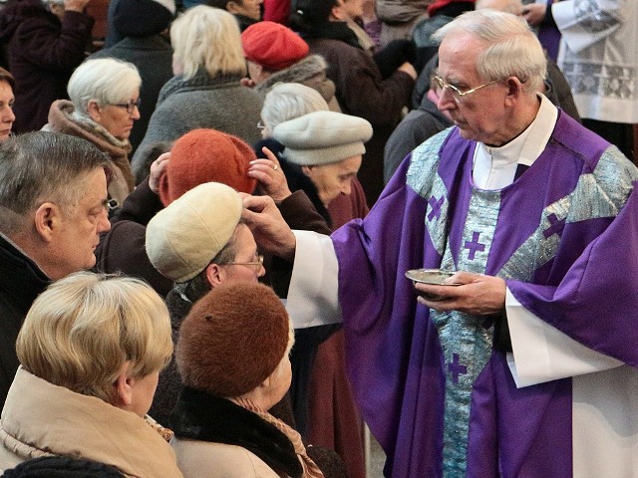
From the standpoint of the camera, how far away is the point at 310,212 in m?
6.55

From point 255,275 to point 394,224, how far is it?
96 centimetres

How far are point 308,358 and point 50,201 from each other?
2038 mm

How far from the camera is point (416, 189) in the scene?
242 inches

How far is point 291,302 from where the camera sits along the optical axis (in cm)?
611

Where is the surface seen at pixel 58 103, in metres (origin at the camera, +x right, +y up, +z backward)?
(-1.19, 0.62, -8.66)

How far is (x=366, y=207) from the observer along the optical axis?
8.73 metres

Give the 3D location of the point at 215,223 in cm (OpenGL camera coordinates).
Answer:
(-28, 4, -518)

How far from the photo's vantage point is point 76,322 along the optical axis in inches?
153

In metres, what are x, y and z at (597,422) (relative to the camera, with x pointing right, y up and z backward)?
(0.84, -0.56, -5.74)

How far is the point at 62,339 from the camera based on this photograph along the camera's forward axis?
12.8ft

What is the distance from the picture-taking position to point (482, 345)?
578cm

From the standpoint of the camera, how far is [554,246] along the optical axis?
5.66 meters

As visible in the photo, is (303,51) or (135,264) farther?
(303,51)

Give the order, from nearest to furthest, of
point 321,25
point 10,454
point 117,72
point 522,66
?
1. point 10,454
2. point 522,66
3. point 117,72
4. point 321,25

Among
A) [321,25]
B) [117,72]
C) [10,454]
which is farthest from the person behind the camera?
[321,25]

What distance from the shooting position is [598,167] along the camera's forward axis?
564 cm

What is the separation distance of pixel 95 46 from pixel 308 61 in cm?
315

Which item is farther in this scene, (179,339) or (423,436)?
(423,436)

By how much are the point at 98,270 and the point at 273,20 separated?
15.6 feet

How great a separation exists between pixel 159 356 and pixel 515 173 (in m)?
2.06

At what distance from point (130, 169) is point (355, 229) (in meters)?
2.50
